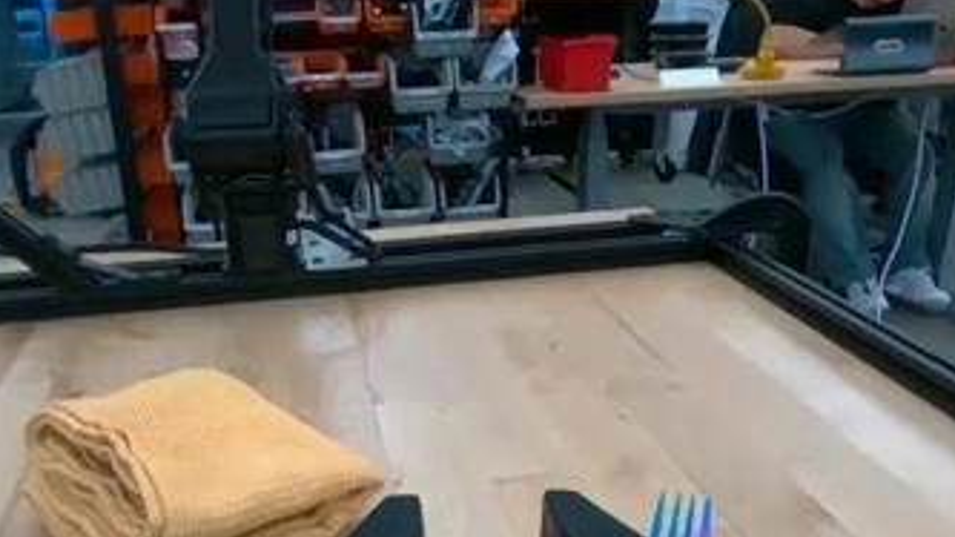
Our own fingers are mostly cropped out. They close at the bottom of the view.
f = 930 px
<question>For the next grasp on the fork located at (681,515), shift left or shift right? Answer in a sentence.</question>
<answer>To reach the fork located at (681,515), the hand has to go right.</answer>
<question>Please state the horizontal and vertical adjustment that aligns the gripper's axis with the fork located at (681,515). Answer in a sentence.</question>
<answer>To center the fork located at (681,515) on the tool axis, the gripper moves 11.2cm right and 14.0cm down.</answer>
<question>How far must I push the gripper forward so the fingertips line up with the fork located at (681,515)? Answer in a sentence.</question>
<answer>Along where the gripper points, the separation between its tips and the fork located at (681,515) is 25.0cm.</answer>
